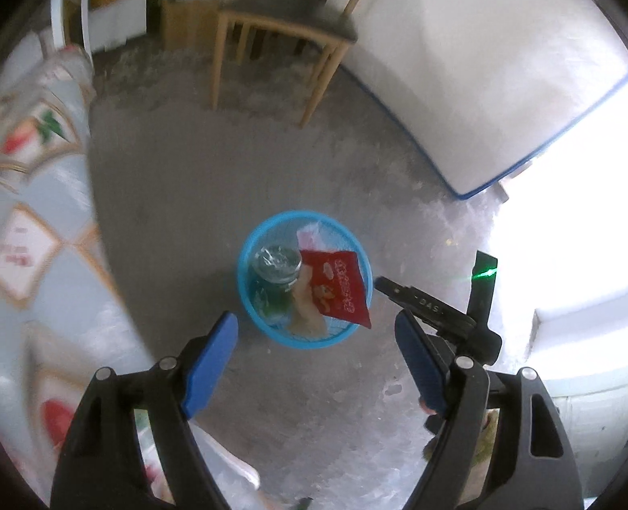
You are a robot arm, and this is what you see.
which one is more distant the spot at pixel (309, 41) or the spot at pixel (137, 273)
The spot at pixel (309, 41)
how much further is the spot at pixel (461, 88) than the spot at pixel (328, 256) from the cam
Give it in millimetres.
329 mm
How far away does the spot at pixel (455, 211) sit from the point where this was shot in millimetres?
1011 mm
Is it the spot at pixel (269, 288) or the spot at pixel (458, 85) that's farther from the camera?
The spot at pixel (458, 85)
